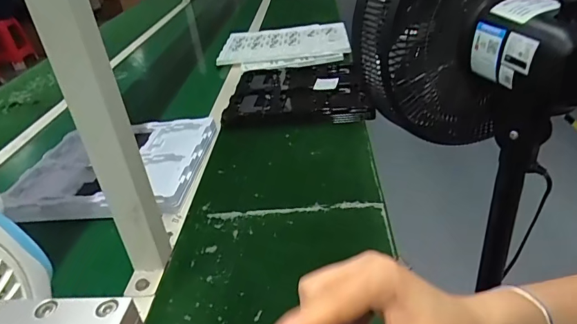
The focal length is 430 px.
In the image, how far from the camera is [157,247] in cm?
54.5

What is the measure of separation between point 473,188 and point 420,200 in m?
0.118

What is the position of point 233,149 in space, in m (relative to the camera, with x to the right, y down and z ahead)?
(-0.104, -0.023, 0.818)

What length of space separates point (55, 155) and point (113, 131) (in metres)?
0.449

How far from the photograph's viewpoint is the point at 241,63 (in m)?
1.193

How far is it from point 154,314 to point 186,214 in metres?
0.184

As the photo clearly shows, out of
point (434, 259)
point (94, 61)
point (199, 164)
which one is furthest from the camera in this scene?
point (434, 259)

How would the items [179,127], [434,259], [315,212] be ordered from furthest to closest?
[434,259] → [179,127] → [315,212]

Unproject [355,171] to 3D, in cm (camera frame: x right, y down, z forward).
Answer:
(11.6, 1.7, 74.4)

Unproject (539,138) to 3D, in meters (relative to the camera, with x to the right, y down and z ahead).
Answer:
(0.324, -0.031, 0.558)

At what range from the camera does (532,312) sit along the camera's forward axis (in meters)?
0.296

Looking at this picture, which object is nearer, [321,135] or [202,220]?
[202,220]

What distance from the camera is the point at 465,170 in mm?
921

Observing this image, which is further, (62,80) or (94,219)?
(94,219)

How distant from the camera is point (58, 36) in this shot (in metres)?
0.407

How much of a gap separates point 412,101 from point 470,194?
1.554ft

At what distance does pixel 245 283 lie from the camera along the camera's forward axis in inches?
20.73

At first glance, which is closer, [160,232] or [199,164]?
[160,232]

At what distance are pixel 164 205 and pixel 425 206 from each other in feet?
2.013

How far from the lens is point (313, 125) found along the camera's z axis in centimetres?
85.2

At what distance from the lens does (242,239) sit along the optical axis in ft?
1.945

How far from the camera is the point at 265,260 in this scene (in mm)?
562

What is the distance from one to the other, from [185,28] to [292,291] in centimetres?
220.9
